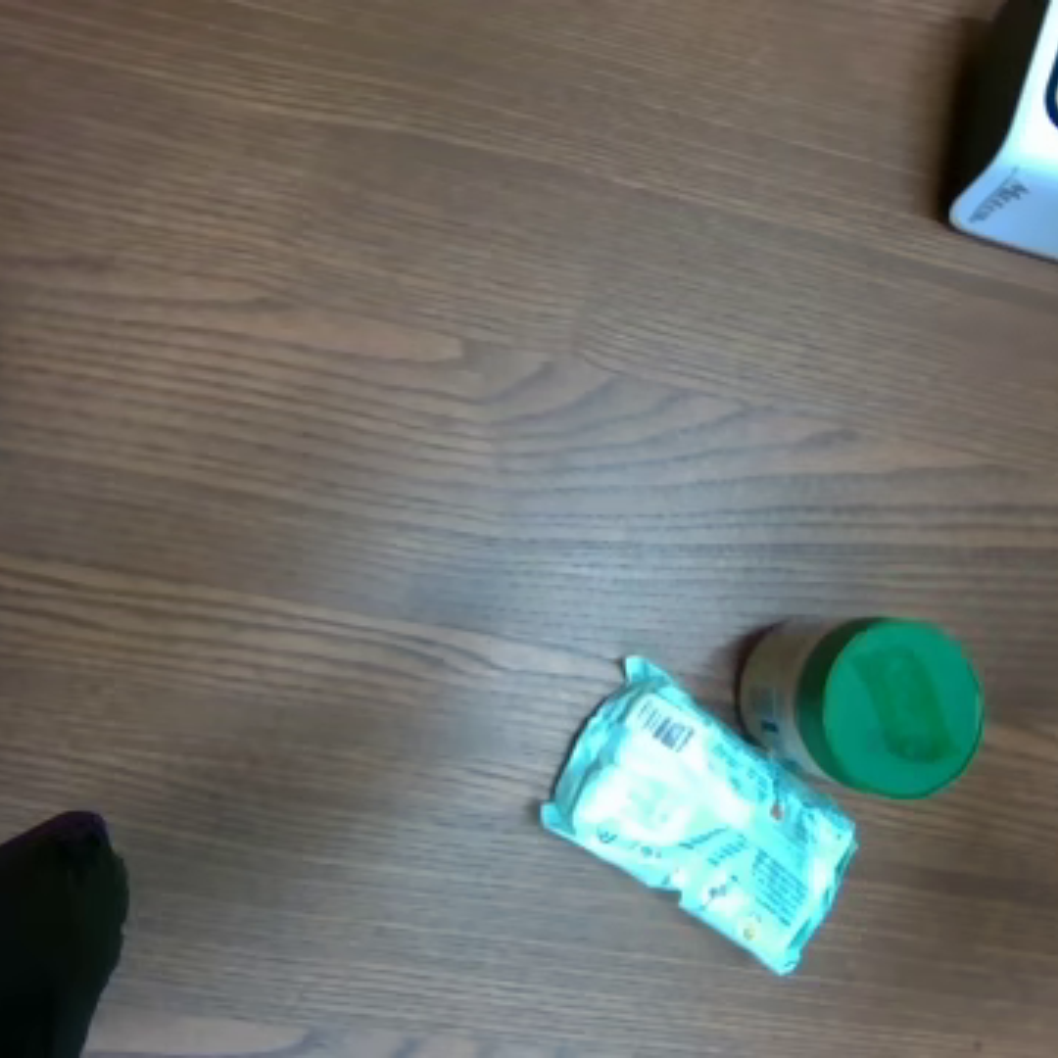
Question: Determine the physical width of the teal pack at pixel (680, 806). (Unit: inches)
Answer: 2.6 inches

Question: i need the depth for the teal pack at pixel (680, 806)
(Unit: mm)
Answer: 384 millimetres

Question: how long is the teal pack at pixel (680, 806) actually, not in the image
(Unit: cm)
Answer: 12.0 centimetres

